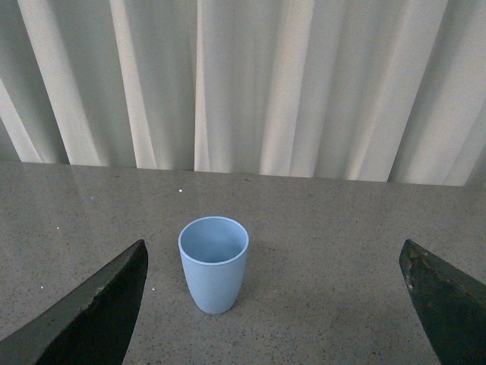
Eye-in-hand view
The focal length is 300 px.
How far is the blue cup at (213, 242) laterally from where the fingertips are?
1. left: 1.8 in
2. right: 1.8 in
1
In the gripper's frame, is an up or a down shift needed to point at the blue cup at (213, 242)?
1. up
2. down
2
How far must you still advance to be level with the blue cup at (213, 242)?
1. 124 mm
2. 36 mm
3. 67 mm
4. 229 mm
4
